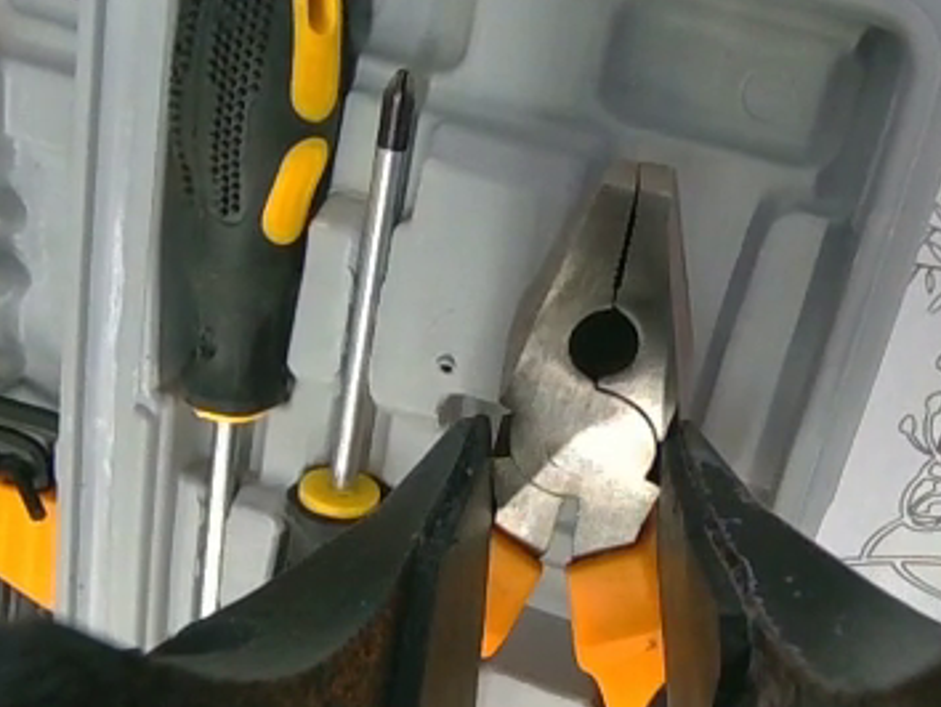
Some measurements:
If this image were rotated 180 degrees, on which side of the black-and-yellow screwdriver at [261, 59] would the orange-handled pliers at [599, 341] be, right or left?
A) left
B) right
A
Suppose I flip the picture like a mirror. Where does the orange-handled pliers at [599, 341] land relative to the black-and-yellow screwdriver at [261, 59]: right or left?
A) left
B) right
A
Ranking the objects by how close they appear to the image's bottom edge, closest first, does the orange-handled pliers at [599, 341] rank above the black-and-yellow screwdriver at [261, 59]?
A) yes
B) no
A
